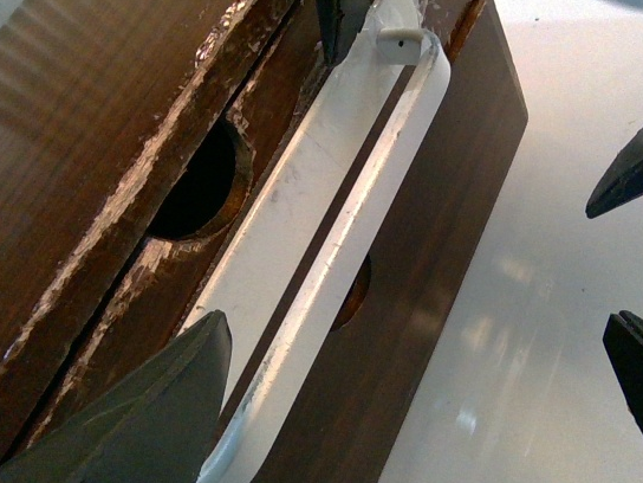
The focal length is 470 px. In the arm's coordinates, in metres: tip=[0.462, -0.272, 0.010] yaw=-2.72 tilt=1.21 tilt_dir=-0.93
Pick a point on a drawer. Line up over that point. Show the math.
Drawer: pixel (280, 110)
Going straight down, the gripper lands at: (561, 466)
Error right in the image ≈ -0.038 m
Error up in the image ≈ 0.077 m
Image right, in the arm's axes = (cos(yaw), sin(yaw)) = (cos(-2.72), sin(-2.72)) = (-0.912, -0.409)
Image up, in the arm's axes = (-sin(yaw), cos(yaw)) = (0.409, -0.912)
Move = error right · image right + error up · image up = -0.038 · (-0.912, -0.409) + 0.077 · (0.409, -0.912) = (0.066, -0.055) m
Goal = tip + move = (0.462, -0.272) + (0.066, -0.055) = (0.528, -0.327) m
Length of the move = √(0.066² + (-0.055)²) = 0.086 m
Lined up before the move (within 0.02 m)? 0.086 ≥ 0.02, so no
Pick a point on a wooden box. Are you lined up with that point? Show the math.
Wooden box: pixel (98, 82)
Going straight down, the gripper lands at: (561, 466)
Error right in the image ≈ -0.077 m
Error up in the image ≈ 0.074 m
Image right, in the arm's axes = (cos(yaw), sin(yaw)) = (cos(-2.72), sin(-2.72)) = (-0.912, -0.409)
Image up, in the arm's axes = (-sin(yaw), cos(yaw)) = (0.409, -0.912)
Move = error right · image right + error up · image up = -0.077 · (-0.912, -0.409) + 0.074 · (0.409, -0.912) = (0.100, -0.036) m
Goal = tip + move = (0.462, -0.272) + (0.100, -0.036) = (0.562, -0.308) m
Length of the move = √(0.100² + (-0.036)²) = 0.106 m
Lined up (within 0.02 m)? 0.106 ≥ 0.02, so no
